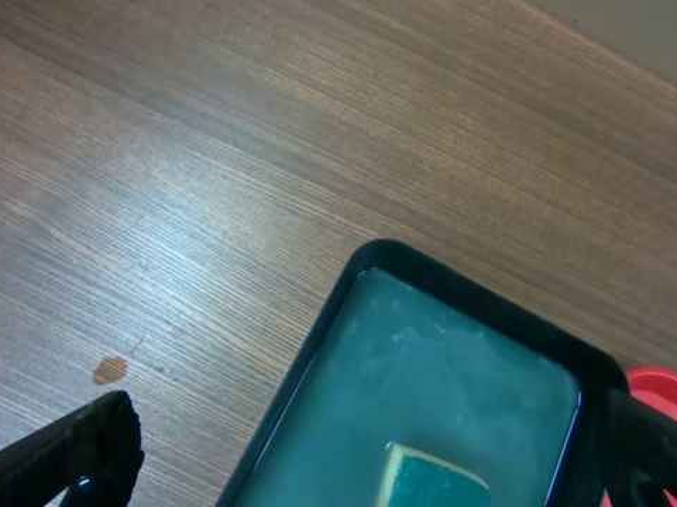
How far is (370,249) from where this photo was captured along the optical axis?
28.7 centimetres

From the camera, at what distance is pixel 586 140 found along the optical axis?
35.8 cm

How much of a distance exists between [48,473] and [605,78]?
1.478 feet

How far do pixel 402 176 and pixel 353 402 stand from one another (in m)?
0.16

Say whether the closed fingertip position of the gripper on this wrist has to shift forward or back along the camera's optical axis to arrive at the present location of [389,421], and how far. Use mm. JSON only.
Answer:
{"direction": "forward", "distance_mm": 185}

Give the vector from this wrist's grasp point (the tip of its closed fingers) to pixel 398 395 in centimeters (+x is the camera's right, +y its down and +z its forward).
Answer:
(3.3, 5.5, 19.0)

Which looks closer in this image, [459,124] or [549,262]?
[549,262]

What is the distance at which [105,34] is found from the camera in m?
0.35

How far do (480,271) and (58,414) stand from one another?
0.905 ft

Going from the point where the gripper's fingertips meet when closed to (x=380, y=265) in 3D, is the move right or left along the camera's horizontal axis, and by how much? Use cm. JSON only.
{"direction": "right", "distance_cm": 2.3}

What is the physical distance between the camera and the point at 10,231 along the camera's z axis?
298mm

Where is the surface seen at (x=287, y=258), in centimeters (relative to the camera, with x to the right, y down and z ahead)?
(-3.4, 0.3, 30.9)

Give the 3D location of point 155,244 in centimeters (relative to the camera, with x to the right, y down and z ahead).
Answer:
(-11.8, -0.6, 30.4)

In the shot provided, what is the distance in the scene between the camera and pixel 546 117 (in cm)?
36.1

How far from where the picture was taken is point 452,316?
303 mm

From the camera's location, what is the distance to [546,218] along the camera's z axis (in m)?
0.33

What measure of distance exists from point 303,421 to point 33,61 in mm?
313

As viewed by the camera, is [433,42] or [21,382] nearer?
[21,382]

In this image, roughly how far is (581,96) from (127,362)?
39.5cm

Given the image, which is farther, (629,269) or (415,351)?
(629,269)

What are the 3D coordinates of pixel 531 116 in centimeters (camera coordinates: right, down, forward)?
(15.6, -11.1, 36.0)

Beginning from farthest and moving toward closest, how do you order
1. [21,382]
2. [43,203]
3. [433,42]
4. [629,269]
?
1. [433,42]
2. [629,269]
3. [43,203]
4. [21,382]

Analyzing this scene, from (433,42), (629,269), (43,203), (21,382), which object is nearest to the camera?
(21,382)

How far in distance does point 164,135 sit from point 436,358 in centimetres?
24.1

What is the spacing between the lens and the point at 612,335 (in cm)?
31.2

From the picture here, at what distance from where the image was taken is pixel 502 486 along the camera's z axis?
0.898ft

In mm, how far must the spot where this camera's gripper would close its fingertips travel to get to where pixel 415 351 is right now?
206
